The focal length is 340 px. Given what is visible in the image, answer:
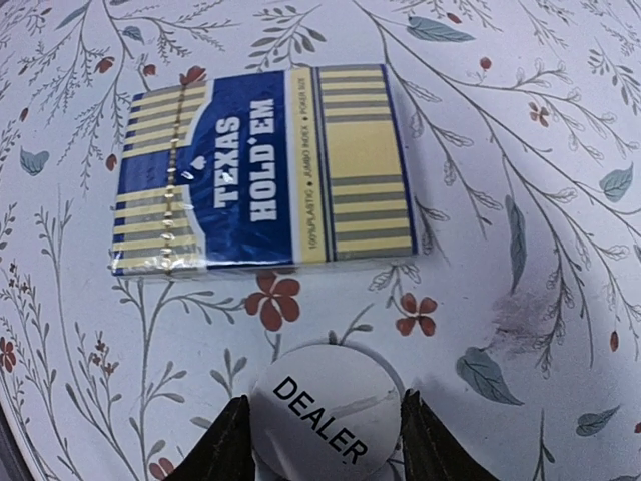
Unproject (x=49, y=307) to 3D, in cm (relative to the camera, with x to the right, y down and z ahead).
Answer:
(-11.0, 2.8, 10.6)

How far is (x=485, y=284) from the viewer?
4.18 inches

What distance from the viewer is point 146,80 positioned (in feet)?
0.42

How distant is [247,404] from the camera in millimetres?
91

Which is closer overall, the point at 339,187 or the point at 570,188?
the point at 339,187

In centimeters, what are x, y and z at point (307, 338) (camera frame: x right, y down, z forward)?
(-0.4, 3.1, 10.3)

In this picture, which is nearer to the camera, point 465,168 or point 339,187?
point 339,187

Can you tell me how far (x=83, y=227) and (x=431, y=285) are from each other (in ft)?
0.43

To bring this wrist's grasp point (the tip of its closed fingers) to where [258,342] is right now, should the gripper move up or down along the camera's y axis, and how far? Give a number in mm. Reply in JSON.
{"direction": "up", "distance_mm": 20}

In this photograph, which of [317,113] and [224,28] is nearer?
[317,113]

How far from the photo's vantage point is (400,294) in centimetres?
10.6

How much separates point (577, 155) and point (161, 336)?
0.590 feet

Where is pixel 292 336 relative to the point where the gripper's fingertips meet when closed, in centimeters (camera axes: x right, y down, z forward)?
(-1.1, -2.2, 1.0)

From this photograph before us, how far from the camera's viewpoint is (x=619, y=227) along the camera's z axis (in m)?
0.11

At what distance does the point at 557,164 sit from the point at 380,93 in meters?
0.08

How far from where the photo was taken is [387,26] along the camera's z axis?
0.433 ft

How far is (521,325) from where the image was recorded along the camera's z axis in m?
0.10

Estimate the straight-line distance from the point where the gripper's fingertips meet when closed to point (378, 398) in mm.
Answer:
16

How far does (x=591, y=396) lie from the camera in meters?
0.10

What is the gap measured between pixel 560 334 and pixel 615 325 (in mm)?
32

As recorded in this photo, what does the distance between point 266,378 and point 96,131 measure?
124 millimetres

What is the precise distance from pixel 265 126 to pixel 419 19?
0.10 m

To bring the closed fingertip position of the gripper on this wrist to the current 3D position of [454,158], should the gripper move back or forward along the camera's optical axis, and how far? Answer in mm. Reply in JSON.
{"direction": "forward", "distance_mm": 23}

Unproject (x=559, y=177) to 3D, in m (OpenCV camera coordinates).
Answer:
(0.097, -0.025, 0.115)

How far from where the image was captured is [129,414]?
97mm
